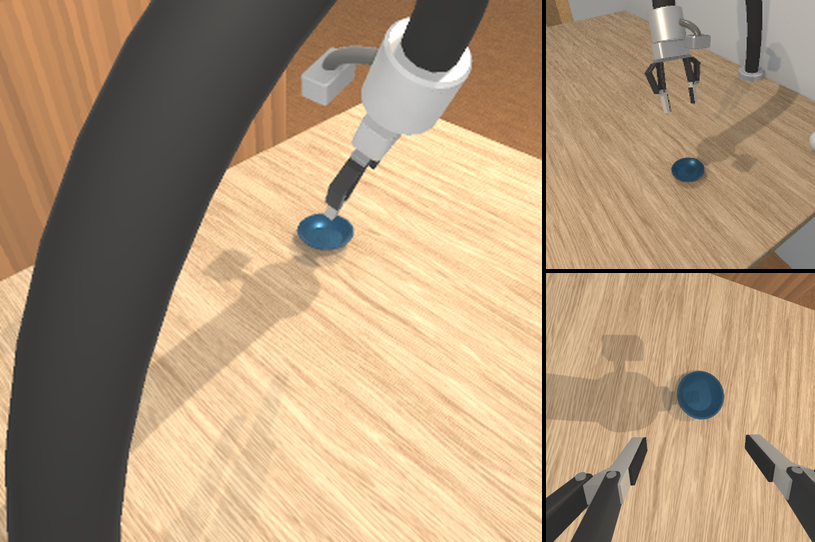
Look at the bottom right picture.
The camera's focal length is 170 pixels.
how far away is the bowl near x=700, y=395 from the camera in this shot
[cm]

Maybe 27.2 centimetres.

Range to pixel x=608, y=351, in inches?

The camera is 10.0 inches from pixel x=608, y=351.

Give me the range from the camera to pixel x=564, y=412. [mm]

Close to 233 millimetres.

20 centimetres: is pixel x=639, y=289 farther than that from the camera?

Yes.

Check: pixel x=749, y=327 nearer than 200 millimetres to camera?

No.

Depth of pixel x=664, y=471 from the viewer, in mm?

That's 251 millimetres.

